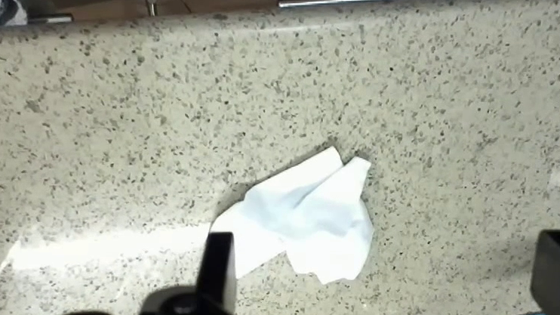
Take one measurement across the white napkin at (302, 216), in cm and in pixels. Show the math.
Real size: about 12.1 cm
Edges: (216, 219), (368, 214)
Size in the image = sqrt((368 - 216)^2 + (219 - 214)^2) = 152 px
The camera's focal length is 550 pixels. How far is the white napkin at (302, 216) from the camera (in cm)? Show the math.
Depth = focal length * real size / size in the image = 550 * 12.1 / 152 = 43.8 cm
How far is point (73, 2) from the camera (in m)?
1.10
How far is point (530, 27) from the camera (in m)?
0.42
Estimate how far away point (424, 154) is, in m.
0.44
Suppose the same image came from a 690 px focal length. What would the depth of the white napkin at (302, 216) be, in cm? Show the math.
Depth = focal length * real size / size in the image = 690 * 12.1 / 152 = 54.9 cm
